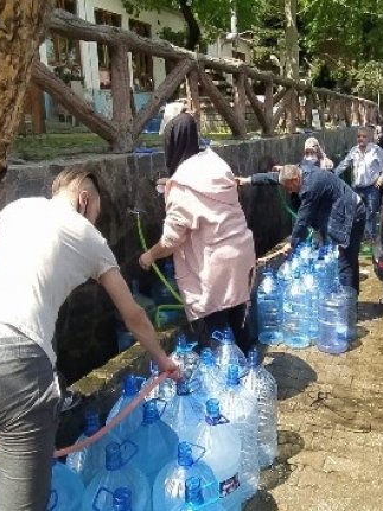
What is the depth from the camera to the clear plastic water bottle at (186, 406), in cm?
276.4
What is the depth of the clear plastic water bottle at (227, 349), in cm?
341.0
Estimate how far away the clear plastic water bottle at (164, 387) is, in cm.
285.7
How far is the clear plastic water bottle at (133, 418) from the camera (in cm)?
272.3
